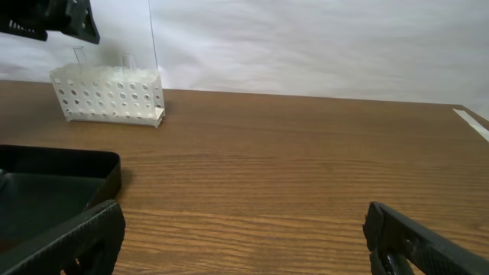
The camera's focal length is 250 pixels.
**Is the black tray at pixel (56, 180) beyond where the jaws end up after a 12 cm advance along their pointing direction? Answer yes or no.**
yes

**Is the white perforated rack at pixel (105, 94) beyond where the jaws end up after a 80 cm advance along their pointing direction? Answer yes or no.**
no

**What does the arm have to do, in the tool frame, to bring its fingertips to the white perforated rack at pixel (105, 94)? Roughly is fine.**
left: 25 cm / down: 7 cm / forward: 35 cm

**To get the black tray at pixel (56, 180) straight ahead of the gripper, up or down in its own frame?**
down

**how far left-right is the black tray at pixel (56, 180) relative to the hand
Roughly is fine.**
left: 26 cm

